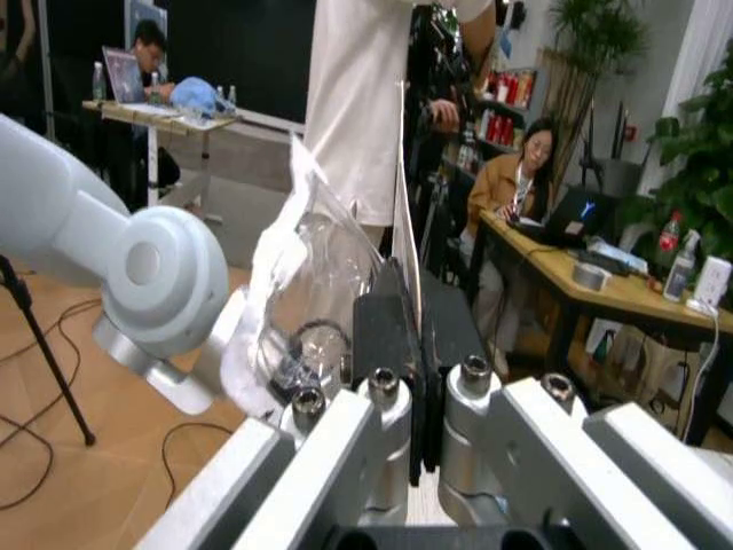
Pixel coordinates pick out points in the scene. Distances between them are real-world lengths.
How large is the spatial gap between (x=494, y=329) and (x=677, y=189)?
1.258m

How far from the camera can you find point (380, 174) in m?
0.961

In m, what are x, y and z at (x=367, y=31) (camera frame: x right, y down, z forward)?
(0.012, -0.441, 0.883)

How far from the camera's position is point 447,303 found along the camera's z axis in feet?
0.396

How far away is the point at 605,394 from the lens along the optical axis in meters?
2.260

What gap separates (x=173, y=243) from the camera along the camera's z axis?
10.63 inches

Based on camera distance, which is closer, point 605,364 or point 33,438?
point 33,438

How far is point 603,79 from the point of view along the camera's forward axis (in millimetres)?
3238

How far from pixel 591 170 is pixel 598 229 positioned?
1.648 m

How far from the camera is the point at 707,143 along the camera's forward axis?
207.4 cm

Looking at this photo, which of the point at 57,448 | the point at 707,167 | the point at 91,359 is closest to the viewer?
the point at 57,448

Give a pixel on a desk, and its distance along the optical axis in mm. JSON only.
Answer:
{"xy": [630, 297], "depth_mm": 1382}

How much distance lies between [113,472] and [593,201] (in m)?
2.137

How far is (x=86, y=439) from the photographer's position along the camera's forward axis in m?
1.333

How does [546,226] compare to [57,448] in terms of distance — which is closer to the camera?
[57,448]

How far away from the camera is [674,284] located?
143.9cm

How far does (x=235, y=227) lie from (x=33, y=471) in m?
2.225

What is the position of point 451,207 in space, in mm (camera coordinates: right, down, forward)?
(621, -366, 2569)
